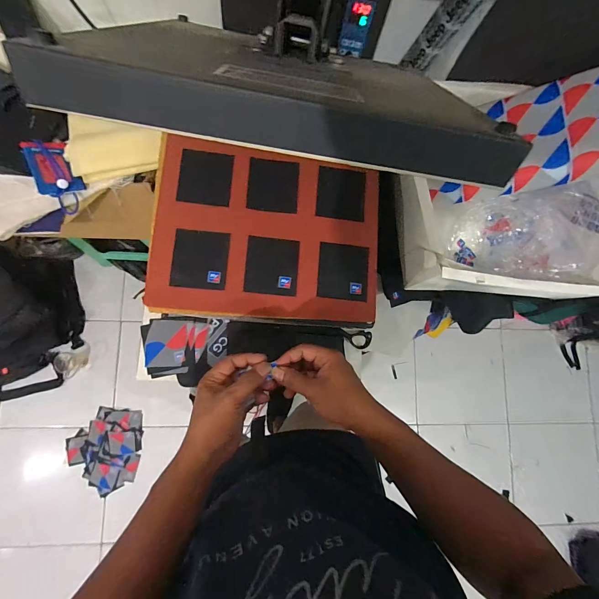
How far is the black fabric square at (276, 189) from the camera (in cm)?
54.6
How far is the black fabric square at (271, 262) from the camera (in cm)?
53.6
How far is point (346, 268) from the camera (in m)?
0.544
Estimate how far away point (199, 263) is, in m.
0.516
